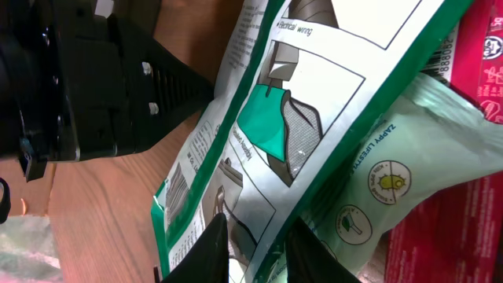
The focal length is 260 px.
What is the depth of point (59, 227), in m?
0.51
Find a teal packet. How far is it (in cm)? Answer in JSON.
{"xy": [432, 148], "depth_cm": 6.9}
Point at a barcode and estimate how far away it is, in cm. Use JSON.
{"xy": [177, 192], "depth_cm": 17.5}
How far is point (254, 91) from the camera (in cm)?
11.2
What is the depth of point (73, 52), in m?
0.09
